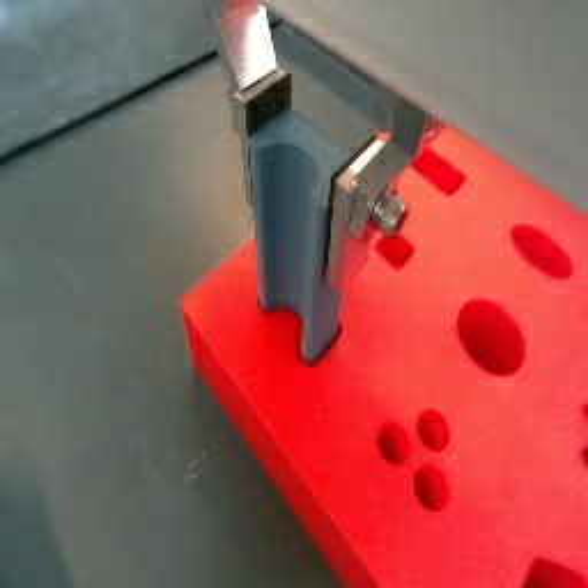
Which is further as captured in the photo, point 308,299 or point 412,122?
point 308,299

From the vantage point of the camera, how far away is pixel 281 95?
0.443 ft

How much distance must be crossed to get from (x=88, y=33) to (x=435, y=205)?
12.99 inches

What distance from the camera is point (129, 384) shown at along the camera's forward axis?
0.728 ft

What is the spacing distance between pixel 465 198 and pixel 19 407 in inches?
11.71

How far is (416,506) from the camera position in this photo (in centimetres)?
15.2

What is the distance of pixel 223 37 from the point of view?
0.387ft

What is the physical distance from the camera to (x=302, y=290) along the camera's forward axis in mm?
173

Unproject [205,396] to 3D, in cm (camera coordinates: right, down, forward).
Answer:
(-5.0, 4.7, 22.1)

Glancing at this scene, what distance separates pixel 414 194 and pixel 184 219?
0.568ft

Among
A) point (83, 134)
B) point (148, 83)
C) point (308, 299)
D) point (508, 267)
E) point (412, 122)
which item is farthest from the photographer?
point (148, 83)

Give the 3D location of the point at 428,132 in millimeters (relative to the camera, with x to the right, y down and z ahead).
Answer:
(38, -33, 96)

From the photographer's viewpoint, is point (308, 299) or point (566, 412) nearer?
point (308, 299)

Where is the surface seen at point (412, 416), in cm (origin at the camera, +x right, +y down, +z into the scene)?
(5.9, 4.4, 16.9)

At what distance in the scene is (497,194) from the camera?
0.243 meters

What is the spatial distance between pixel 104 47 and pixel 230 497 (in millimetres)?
330

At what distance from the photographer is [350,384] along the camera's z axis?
175 mm

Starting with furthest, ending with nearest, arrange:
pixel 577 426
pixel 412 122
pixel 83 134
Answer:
pixel 83 134
pixel 577 426
pixel 412 122

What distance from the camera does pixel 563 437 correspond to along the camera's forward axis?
0.553 feet

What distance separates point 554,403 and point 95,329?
269 mm

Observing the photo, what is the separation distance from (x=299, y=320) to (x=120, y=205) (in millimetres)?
185

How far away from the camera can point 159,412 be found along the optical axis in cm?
21.5

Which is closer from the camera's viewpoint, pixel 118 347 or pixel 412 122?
pixel 412 122
